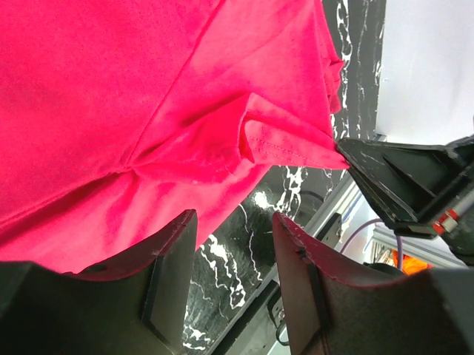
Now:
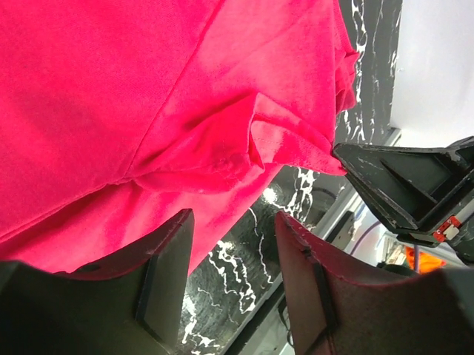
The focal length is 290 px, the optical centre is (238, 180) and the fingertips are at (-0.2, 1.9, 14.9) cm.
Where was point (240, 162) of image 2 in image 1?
[230, 155]
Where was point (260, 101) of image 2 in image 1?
[255, 101]
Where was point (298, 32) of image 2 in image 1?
[285, 38]
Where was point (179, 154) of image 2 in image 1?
[176, 148]
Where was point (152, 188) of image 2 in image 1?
[150, 178]
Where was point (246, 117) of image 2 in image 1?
[240, 114]
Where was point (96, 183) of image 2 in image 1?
[100, 170]
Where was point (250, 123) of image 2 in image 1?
[242, 119]
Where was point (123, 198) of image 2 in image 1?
[123, 186]
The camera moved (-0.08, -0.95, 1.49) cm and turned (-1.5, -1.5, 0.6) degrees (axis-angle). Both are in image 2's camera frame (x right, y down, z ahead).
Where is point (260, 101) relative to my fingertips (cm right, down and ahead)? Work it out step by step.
Same point in image 1: (255, 101)
Lens distortion: small
With the camera's turn undone = (255, 101) rotated by (1.5, 1.5, -0.6) degrees = (262, 92)
Shift in y = 92 - 101 = -9 px, too small to triangulate
Estimated depth ≈ 19.0 cm
Right of the camera = (x - centre x) · depth / focal length = (260 - 238) · 19.0 / 290 = 1.4 cm
Down from the camera = (y - centre y) · depth / focal length = (101 - 180) · 19.0 / 290 = -5.2 cm
From the fingertips = (right, down, depth) - fingertips = (1.4, -5.2, 19.0) - (-0.2, 1.9, 14.9) = (1.6, -7.1, 4.1) cm
Would closing now pinch that exact spot? no
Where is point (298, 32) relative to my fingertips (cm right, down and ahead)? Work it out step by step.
Same point in image 1: (285, 38)
Lens distortion: small
With the camera's turn undone = (285, 38) rotated by (1.5, 1.5, -0.6) degrees = (292, 27)
Shift in x = 292 - 298 = -6 px, too small to triangulate
Estimated depth ≈ 19.9 cm
Right of the camera ≈ 4.2 cm
Down from the camera ≈ -10.3 cm
From the fingertips = (right, down, depth) - fingertips = (4.2, -10.3, 19.9) - (-0.2, 1.9, 14.9) = (4.4, -12.2, 5.0) cm
Would closing now pinch that exact spot? no
